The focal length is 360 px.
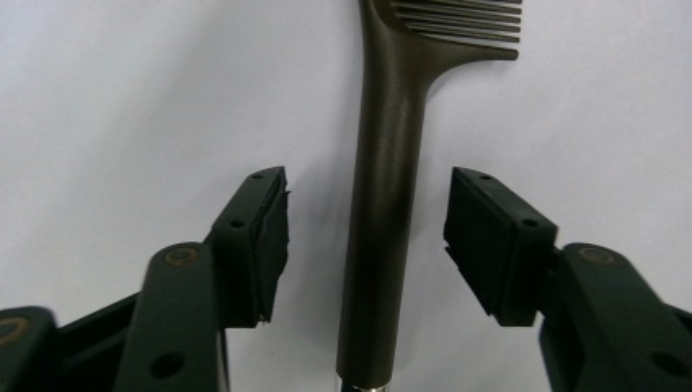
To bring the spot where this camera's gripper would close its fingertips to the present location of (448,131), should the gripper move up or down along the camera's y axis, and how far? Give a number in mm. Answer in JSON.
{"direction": "up", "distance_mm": 29}

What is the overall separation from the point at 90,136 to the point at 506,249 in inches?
4.94

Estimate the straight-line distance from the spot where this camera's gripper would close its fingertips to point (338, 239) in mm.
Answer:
17

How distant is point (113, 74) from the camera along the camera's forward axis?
109mm

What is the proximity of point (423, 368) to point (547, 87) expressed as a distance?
0.11 meters

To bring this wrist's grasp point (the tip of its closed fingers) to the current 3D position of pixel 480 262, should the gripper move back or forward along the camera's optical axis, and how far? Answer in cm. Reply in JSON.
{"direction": "back", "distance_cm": 2.8}

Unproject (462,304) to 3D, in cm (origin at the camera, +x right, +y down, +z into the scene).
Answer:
(4.3, 3.9, 12.9)

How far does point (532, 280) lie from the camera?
7.5cm

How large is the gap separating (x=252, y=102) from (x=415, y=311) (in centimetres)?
9.2

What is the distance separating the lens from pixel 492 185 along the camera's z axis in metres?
0.09

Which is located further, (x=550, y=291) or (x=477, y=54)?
(x=477, y=54)

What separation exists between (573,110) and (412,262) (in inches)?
2.87

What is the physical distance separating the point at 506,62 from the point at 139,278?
142 mm

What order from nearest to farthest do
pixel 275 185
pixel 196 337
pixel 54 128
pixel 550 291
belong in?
pixel 196 337 < pixel 550 291 < pixel 275 185 < pixel 54 128

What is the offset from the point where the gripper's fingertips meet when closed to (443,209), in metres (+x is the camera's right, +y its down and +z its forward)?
(0.023, -0.003, 0.007)

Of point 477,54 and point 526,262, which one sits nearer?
point 526,262

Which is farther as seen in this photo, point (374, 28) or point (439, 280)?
point (439, 280)

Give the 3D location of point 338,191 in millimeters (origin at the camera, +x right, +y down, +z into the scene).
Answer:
(-3, -1, 119)

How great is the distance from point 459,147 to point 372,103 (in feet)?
0.12

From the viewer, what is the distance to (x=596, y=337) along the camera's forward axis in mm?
53

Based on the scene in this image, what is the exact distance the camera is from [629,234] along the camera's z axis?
12.5cm

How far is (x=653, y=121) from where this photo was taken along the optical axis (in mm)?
116

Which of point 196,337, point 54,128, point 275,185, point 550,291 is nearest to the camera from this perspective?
point 196,337

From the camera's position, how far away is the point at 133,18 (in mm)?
105

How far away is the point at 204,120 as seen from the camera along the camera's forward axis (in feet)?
0.37

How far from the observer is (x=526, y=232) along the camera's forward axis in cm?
7.2

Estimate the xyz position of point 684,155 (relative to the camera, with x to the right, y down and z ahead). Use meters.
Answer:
(0.114, -0.014, 0.119)
